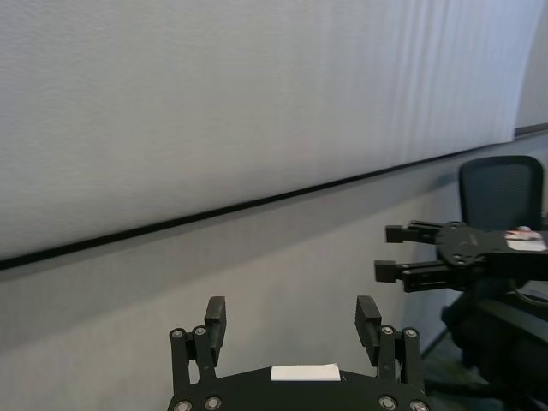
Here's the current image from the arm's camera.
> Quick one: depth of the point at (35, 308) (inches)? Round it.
16 inches
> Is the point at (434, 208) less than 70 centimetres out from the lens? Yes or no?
No
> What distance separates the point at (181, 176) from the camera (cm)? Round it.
48 centimetres
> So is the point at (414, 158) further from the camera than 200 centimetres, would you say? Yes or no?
No
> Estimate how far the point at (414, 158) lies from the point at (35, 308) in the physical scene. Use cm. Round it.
86 centimetres
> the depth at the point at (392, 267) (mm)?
399 millimetres
